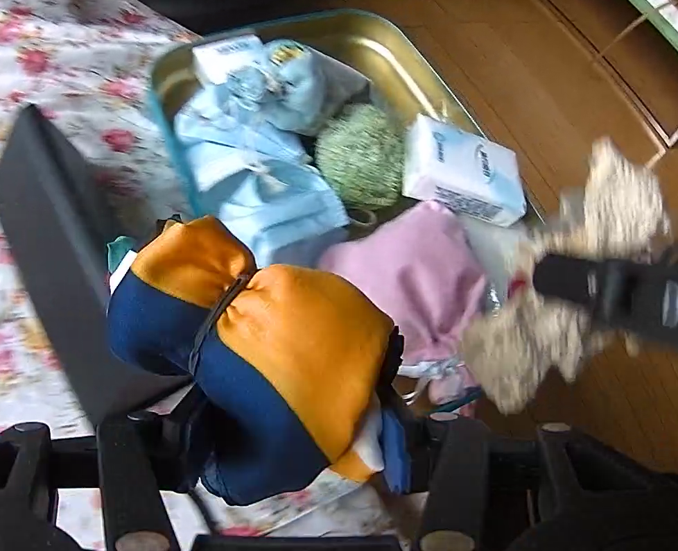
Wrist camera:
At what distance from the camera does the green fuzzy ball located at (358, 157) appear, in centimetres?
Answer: 29.2 centimetres
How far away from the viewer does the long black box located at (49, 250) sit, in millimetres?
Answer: 212 millimetres
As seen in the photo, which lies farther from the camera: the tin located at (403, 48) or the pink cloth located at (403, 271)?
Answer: The tin
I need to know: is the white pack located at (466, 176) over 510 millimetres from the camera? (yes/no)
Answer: No
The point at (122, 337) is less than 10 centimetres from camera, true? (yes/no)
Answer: No
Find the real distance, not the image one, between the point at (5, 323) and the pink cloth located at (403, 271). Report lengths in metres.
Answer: 0.211 metres
